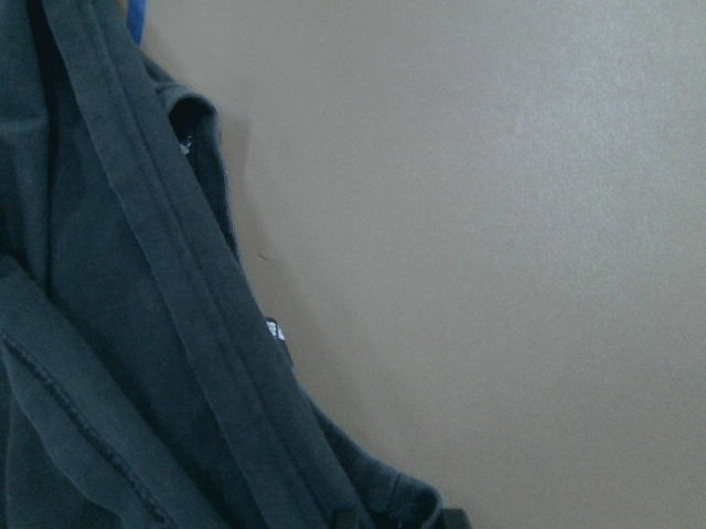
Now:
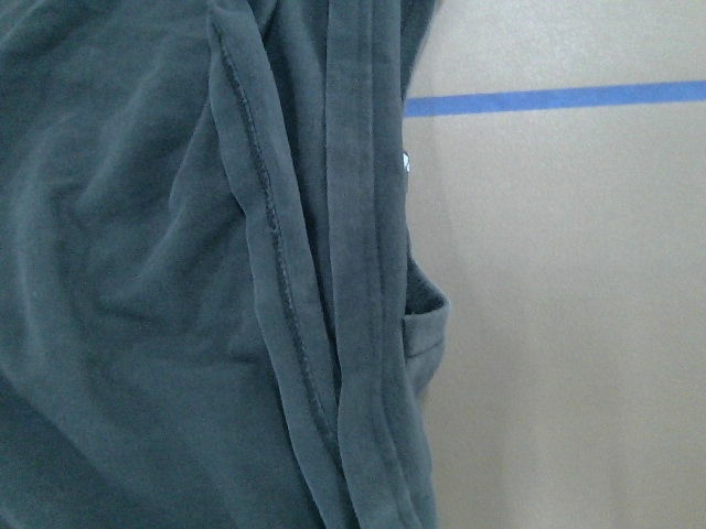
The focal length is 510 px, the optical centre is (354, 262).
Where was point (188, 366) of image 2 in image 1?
out of view
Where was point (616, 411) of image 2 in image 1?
out of view
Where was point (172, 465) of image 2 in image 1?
out of view
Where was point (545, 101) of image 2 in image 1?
out of view
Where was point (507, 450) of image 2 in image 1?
out of view
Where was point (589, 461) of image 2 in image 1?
out of view
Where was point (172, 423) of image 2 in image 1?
out of view
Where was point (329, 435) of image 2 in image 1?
out of view
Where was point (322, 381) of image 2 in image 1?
out of view
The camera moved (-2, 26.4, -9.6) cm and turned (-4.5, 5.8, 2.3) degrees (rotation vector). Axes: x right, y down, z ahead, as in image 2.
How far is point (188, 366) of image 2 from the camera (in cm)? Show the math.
Same point in image 1: out of view, so can't triangulate
Estimated depth ~ 23.2 cm
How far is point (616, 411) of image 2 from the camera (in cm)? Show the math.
Same point in image 1: out of view, so can't triangulate
Estimated depth ~ 21.7 cm
